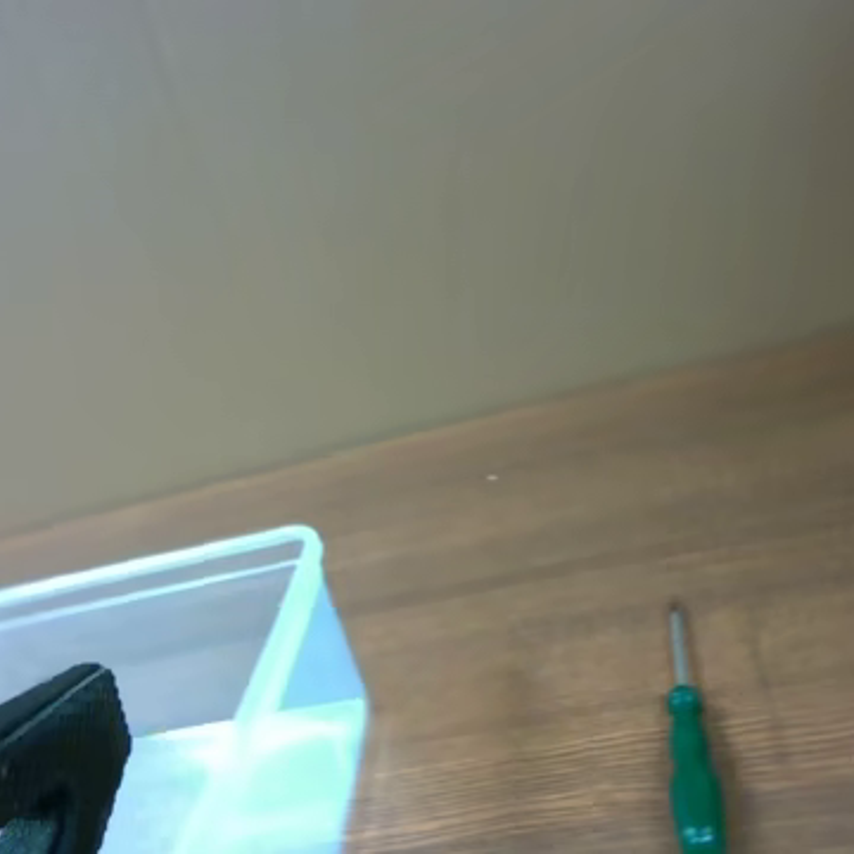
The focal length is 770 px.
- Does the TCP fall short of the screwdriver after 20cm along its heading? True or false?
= false
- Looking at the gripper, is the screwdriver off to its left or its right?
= right
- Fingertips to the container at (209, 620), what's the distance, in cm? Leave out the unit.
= 29.6
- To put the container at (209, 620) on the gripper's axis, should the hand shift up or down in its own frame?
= down
